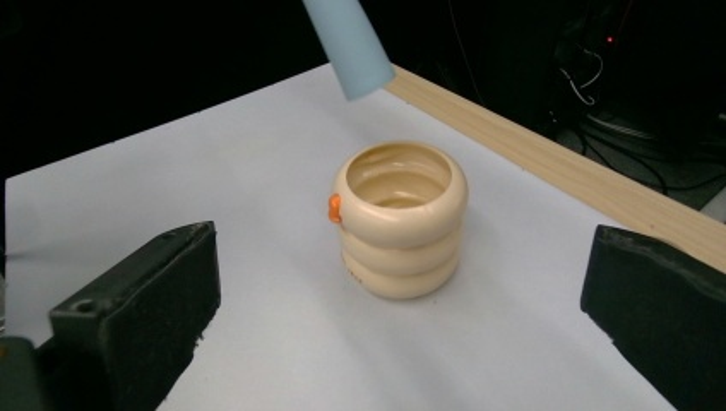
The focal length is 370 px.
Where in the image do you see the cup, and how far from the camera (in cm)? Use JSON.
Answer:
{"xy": [403, 216], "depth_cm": 24.7}

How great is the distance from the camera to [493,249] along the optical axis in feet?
1.118

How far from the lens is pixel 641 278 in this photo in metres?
0.070

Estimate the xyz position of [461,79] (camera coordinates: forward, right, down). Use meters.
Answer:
(1.505, 0.400, -0.509)

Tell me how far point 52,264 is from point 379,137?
381 millimetres

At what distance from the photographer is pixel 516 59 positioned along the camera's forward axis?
52.32 inches

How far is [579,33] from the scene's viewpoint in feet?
4.446

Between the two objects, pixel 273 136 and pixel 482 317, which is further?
pixel 273 136

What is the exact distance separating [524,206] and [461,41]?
1.236 meters

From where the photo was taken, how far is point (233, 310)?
0.317m

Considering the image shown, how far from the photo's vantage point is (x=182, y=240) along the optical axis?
77mm

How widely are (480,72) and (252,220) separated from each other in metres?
1.333

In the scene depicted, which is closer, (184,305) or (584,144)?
(184,305)

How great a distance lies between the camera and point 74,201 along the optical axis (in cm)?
44.1

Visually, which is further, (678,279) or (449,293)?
(449,293)

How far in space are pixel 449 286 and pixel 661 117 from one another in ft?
4.614

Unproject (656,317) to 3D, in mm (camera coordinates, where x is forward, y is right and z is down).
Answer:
(68, 54, 21)

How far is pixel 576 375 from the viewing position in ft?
0.841
